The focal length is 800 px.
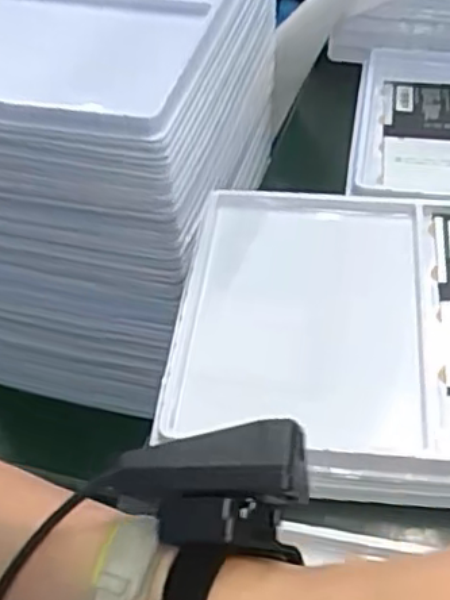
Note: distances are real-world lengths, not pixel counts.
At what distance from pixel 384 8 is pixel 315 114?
12.4 cm

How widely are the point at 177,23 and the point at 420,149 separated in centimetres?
23.0

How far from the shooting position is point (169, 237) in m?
0.623

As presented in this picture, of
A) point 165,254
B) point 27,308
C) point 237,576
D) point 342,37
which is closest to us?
point 237,576

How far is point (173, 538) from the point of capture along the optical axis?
0.960 ft

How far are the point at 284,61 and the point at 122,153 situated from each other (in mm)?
363

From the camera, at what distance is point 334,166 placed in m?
0.858

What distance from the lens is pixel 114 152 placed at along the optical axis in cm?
57.4

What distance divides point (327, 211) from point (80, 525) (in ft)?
1.193

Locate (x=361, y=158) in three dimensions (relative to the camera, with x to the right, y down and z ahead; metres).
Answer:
(0.118, -0.121, 0.693)

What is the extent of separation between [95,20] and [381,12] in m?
0.290

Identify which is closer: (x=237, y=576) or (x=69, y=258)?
(x=237, y=576)

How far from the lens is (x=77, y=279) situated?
27.24 inches

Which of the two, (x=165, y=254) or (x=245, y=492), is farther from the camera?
(x=165, y=254)

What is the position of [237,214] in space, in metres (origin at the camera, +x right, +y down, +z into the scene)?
(0.010, -0.067, 0.628)

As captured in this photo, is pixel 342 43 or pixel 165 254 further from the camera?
pixel 342 43

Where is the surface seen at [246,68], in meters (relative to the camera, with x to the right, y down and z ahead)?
(0.020, -0.212, 0.746)

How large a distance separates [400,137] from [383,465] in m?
0.360

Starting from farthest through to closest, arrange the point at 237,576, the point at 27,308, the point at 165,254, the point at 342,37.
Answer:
1. the point at 342,37
2. the point at 27,308
3. the point at 165,254
4. the point at 237,576

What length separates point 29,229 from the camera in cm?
66.2

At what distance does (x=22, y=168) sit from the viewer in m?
0.612

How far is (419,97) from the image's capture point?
0.754m

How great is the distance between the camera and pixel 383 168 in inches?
27.19
